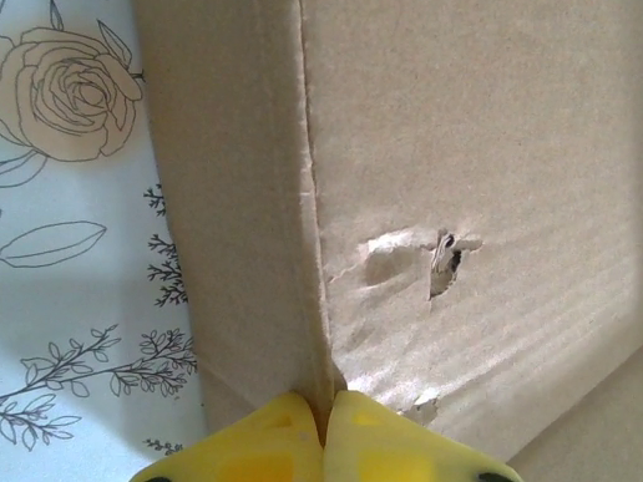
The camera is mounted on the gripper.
Which has the lower depth value, point column 13, row 349 or point column 455, row 34? point column 13, row 349
How far away does point column 35, row 37 sit from the point where this was shot? Roughly is fine. 4 in
what depth is point column 198, row 4 at
Roughly is fine. 4 in
